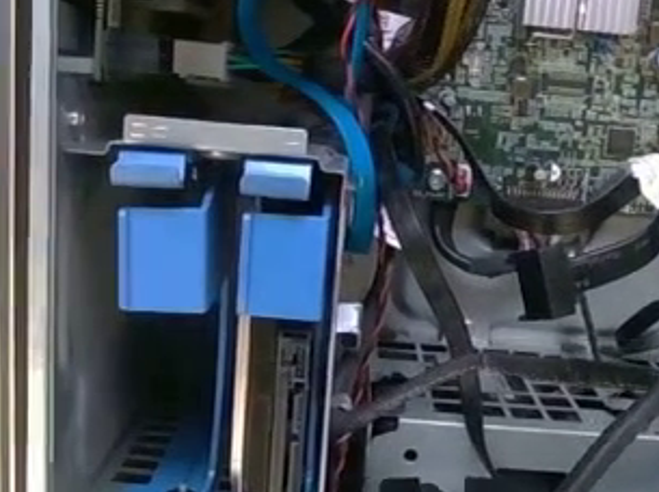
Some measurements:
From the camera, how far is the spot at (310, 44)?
around 0.279 meters

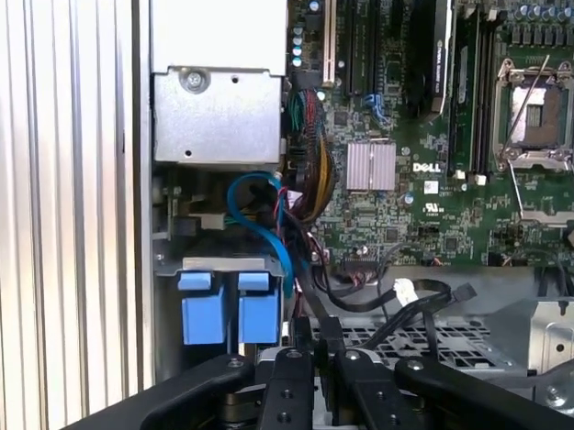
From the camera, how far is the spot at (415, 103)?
around 0.287 meters

